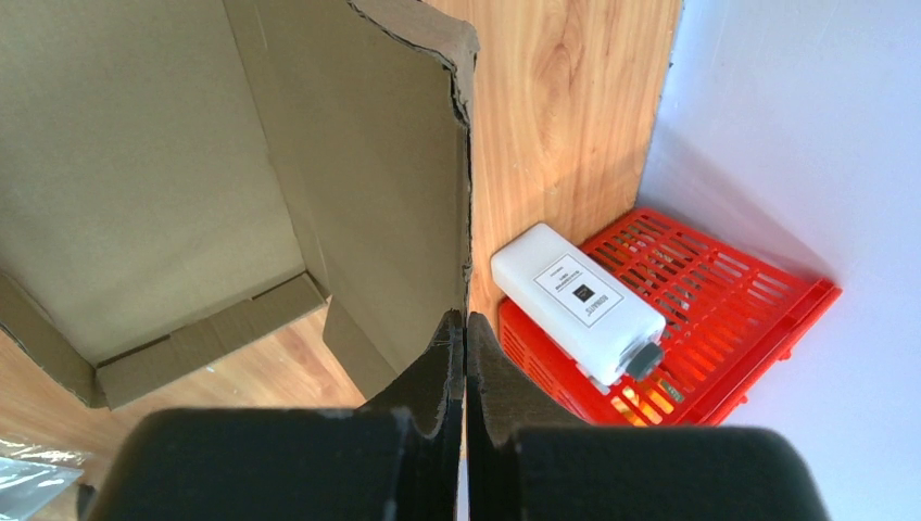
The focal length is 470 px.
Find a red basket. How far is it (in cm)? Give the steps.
Pixel: (740, 308)
Opposite edges: (589, 240), (746, 392)
Size in pixels = √((746 - 589)² + (392 - 240)²) = 219 px
Real size ≈ 24.2 cm
Depth = focal length · real size / size in pixels = 470 · 24.2 / 219 = 51.9 cm
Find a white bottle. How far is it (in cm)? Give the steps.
Pixel: (593, 315)
Opposite edges: (505, 246), (654, 368)
Size in pixels = √((654 - 505)² + (368 - 246)²) = 193 px
Real size ≈ 17.8 cm
Depth = focal length · real size / size in pixels = 470 · 17.8 / 193 = 43.3 cm
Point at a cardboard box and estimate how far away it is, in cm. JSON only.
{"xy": [235, 135], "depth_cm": 24.1}
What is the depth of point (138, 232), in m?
0.238
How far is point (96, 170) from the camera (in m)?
0.211
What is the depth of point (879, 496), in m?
0.606
